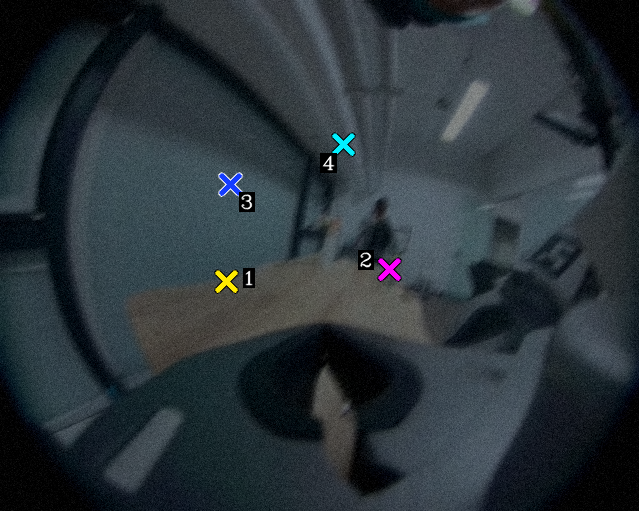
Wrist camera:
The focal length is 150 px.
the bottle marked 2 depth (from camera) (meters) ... 0.72
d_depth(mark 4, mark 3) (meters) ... 0.75
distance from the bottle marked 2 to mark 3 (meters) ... 1.05
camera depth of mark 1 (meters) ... 0.49
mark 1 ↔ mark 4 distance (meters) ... 1.85
